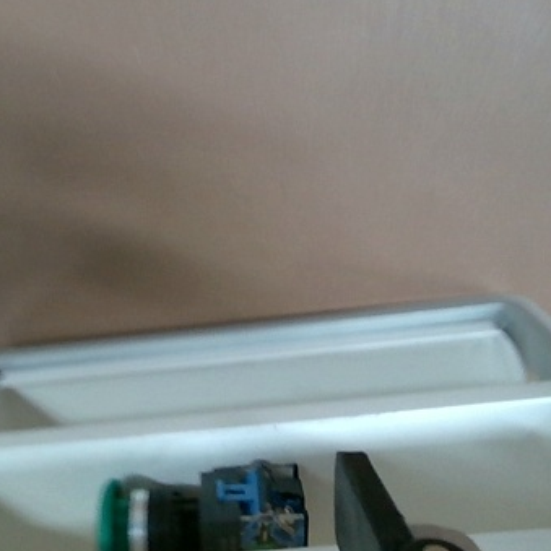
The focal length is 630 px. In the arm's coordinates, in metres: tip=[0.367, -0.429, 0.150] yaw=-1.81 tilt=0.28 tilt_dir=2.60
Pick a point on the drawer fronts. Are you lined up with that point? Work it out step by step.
Drawer fronts: pixel (319, 371)
Where the gripper would land: (200, 242)
Offset right in the picture ≈ 0.059 m
Offset up in the picture ≈ -0.056 m
Picture right, in the arm's axes = (cos(yaw), sin(yaw)) = (cos(-1.81), sin(-1.81)) = (-0.237, -0.972)
Picture up, in the arm's axes = (-sin(yaw), cos(yaw)) = (0.972, -0.237)
Move = offset right * picture right + offset up * picture up = 0.059 * (-0.237, -0.972) + (-0.056) * (0.972, -0.237) = (-0.068, -0.044) m
Goal = tip + move = (0.367, -0.429) + (-0.068, -0.044) = (0.299, -0.473) m
Length of the move = sqrt((-0.068)^2 + (-0.044)^2) = 0.081 m
Lined up (within 0.02 m)? 0.081 >= 0.02, so no
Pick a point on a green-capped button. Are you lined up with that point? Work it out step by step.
Green-capped button: pixel (197, 517)
Where the gripper would land: (200, 242)
Offset right in the picture ≈ 0.005 m
Offset up in the picture ≈ -0.076 m
Picture right, in the arm's axes = (cos(yaw), sin(yaw)) = (cos(-1.81), sin(-1.81)) = (-0.237, -0.972)
Picture up, in the arm's axes = (-sin(yaw), cos(yaw)) = (0.972, -0.237)
Move = offset right * picture right + offset up * picture up = 0.005 * (-0.237, -0.972) + (-0.076) * (0.972, -0.237) = (-0.075, 0.013) m
Goal = tip + move = (0.367, -0.429) + (-0.075, 0.013) = (0.292, -0.416) m
Length of the move = sqrt((-0.075)^2 + 0.013^2) = 0.076 m
Lined up (within 0.02 m)? 0.076 >= 0.02, so no
